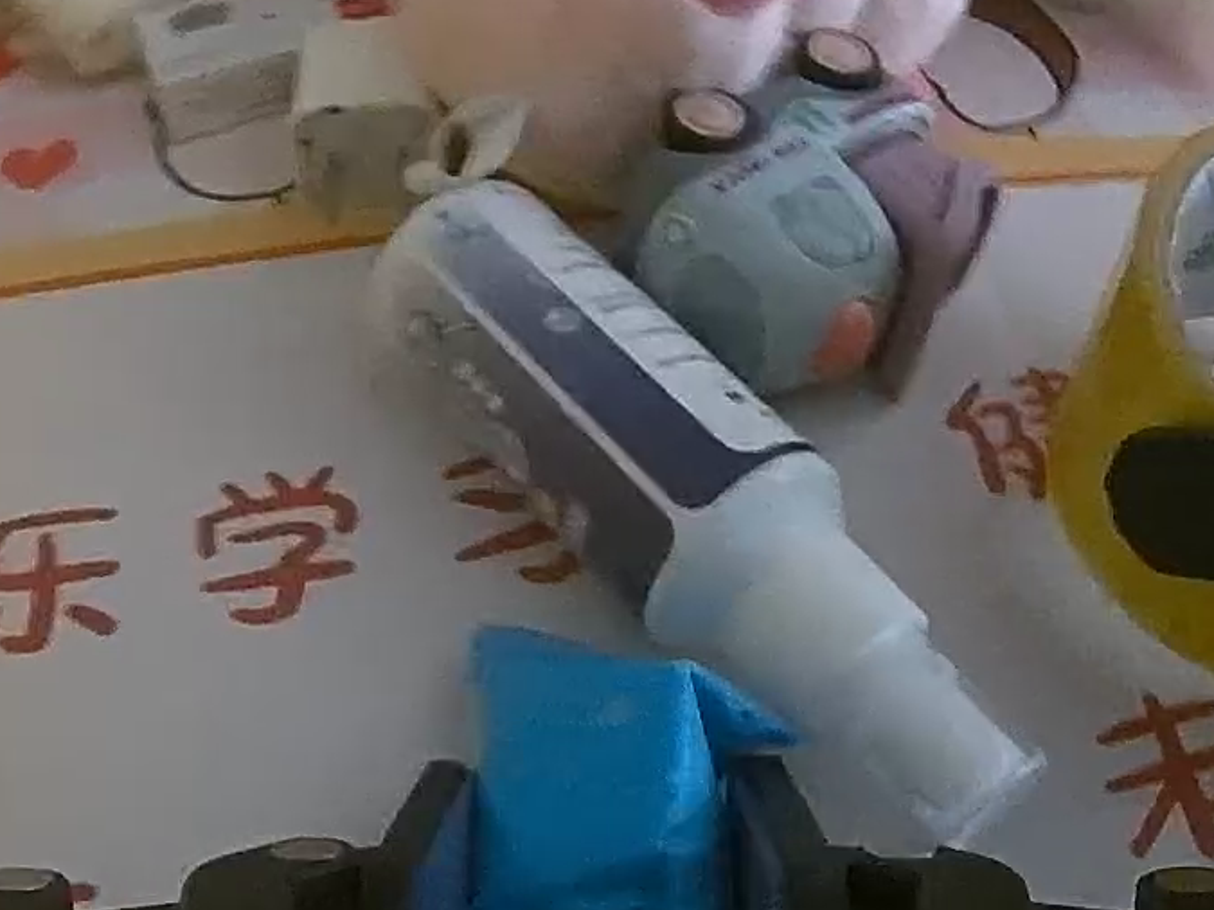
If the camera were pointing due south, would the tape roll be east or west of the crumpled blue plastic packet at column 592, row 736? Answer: west
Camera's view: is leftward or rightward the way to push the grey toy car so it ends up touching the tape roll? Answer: rightward
